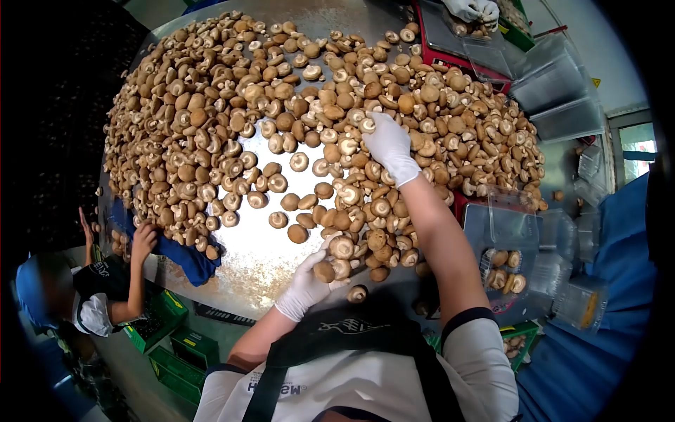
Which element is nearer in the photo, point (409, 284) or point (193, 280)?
point (193, 280)

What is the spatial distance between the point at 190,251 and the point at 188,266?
0.142 ft

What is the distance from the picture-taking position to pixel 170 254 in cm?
45.7

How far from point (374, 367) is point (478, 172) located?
0.43 metres

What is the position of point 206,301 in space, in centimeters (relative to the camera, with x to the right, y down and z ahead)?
(-37.3, 26.2, 51.1)

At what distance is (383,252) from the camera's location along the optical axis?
1.486 feet

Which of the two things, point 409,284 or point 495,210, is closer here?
point 495,210

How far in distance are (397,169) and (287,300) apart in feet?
1.01

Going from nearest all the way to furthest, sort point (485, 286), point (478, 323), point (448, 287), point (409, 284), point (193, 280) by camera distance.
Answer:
point (478, 323), point (448, 287), point (485, 286), point (193, 280), point (409, 284)

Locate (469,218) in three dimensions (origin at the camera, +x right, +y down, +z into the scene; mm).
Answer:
(279, 15, 385)

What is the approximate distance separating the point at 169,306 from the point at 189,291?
54.54 inches

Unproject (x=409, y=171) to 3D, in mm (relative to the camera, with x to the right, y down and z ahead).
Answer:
(122, -66, 334)

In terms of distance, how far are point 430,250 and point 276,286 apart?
1.232ft

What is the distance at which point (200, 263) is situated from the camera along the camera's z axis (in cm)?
47.7

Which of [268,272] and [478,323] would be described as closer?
[478,323]

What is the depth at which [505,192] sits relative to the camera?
0.43 m

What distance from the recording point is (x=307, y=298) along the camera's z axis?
1.249ft

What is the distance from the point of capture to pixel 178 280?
1.674 feet

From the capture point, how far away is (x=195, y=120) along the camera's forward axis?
38.1 centimetres

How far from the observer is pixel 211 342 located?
1310 mm

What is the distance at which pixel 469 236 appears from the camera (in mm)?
387

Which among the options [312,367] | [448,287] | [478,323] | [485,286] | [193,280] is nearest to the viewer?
[478,323]

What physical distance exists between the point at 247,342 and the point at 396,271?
384 millimetres
